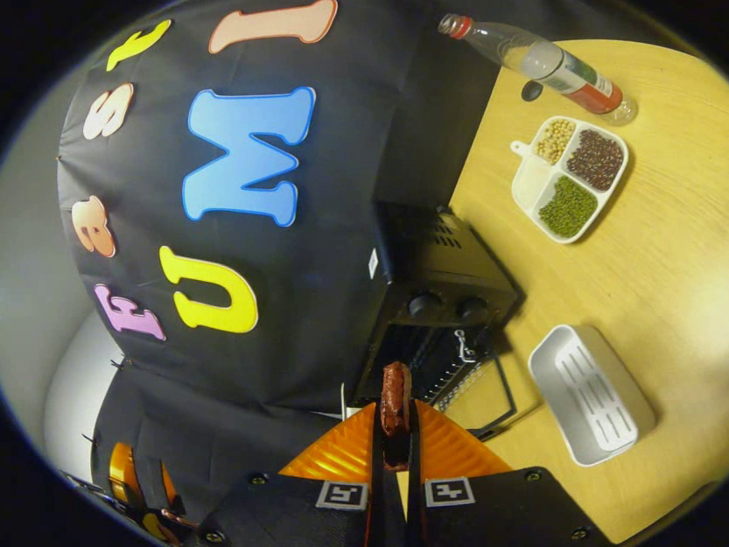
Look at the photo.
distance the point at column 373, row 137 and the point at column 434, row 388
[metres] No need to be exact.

0.51

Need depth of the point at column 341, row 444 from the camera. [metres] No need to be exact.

0.09

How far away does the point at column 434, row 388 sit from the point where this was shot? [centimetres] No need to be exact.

41

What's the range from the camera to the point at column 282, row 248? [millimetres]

617

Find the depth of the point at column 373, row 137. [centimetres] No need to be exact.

46

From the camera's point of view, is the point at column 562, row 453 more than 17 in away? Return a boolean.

False

